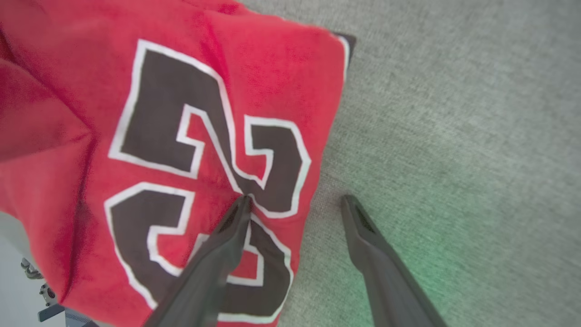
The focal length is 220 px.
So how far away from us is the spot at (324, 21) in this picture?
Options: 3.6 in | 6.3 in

3.6 in

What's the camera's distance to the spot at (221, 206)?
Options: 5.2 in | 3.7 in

3.7 in

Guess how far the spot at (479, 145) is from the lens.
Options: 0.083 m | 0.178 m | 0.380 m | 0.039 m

0.083 m

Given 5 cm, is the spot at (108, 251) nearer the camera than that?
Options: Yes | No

No

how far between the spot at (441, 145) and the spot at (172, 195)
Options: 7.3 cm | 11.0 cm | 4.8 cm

11.0 cm

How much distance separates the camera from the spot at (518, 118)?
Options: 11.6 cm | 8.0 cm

8.0 cm

